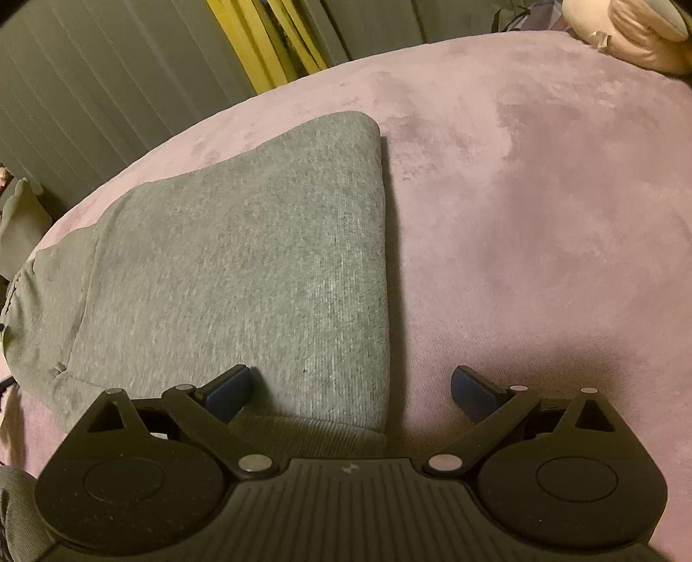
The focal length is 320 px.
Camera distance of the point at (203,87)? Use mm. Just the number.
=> 829
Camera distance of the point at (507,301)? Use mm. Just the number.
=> 161
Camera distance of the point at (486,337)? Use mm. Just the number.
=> 156
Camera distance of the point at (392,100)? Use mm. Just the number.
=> 287
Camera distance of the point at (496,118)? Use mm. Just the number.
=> 228
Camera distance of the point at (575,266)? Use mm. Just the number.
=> 154
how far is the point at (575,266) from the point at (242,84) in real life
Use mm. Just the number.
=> 1115
